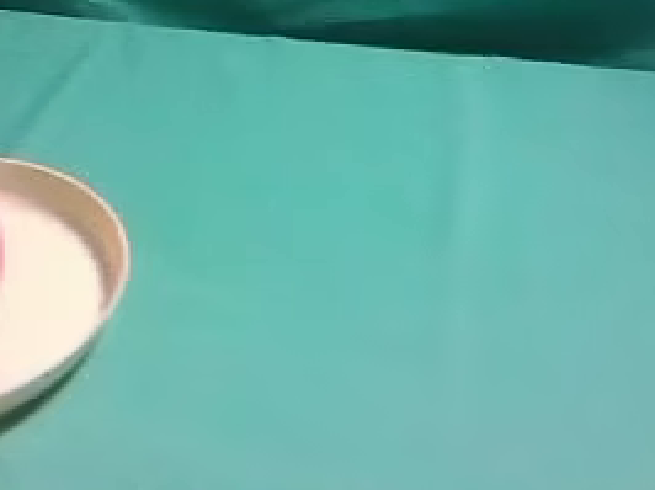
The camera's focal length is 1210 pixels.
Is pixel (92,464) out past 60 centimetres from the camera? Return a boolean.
false
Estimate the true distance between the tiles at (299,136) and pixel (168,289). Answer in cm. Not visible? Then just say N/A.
N/A
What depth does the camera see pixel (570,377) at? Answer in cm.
51.5 centimetres
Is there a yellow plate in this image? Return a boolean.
true
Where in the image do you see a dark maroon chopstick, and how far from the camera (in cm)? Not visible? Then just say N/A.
N/A
